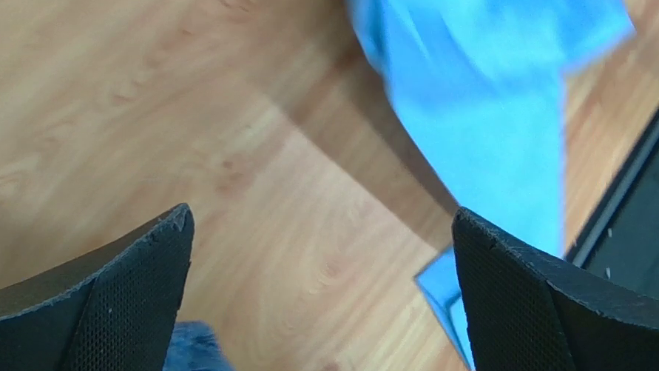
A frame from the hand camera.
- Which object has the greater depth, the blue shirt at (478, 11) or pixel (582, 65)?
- Pixel (582, 65).
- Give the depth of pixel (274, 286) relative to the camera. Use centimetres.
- 37.2 cm.
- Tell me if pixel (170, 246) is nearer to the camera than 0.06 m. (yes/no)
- No.
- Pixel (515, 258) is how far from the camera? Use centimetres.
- 10.3 cm.
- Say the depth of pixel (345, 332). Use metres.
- 0.383 m.
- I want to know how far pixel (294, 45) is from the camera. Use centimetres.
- 39.3 cm.
